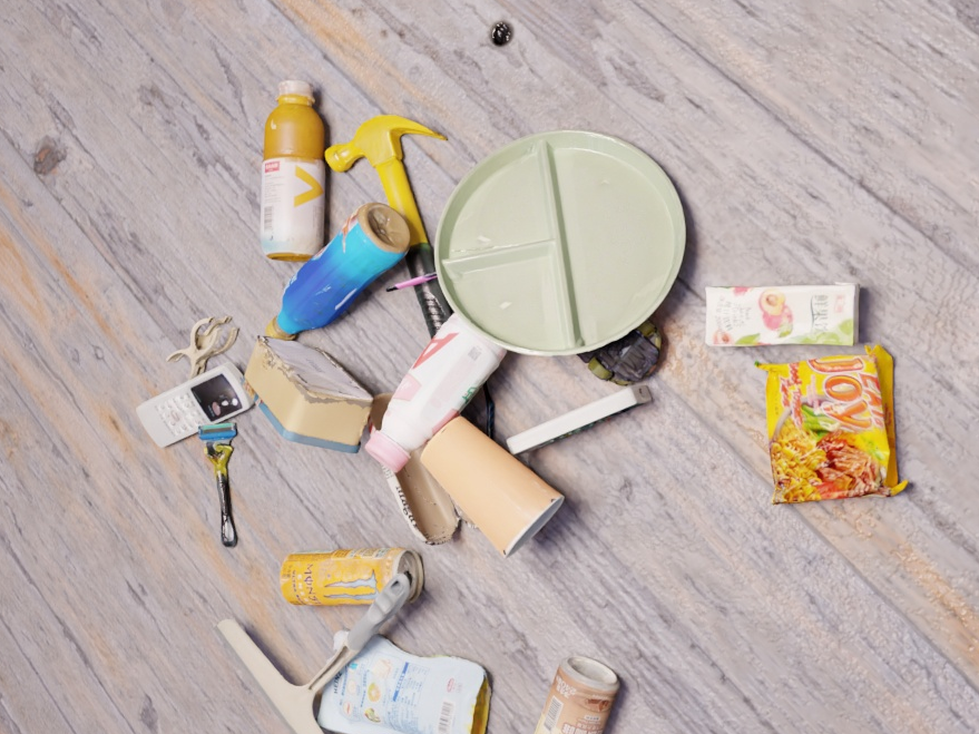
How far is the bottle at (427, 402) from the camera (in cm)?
96.5
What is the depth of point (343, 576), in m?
1.036
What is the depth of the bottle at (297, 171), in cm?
109.7
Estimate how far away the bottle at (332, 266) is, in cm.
105.8
